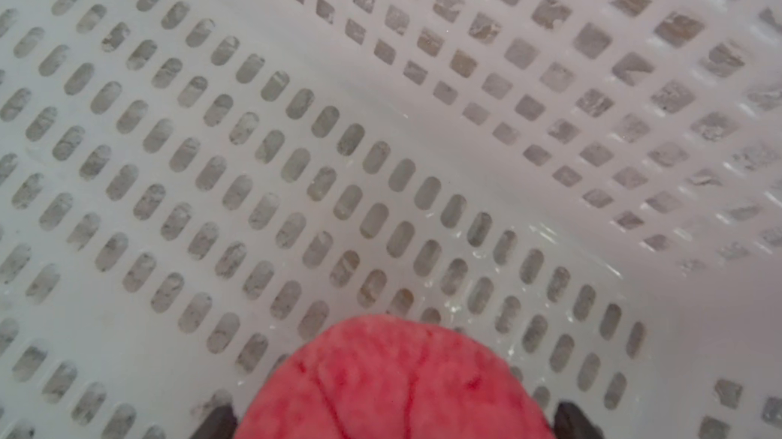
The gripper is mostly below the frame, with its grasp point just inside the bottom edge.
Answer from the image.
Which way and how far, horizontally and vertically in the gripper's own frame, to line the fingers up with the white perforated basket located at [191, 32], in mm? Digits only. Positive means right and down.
[-64, -44]
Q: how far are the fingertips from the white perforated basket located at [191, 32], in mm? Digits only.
128
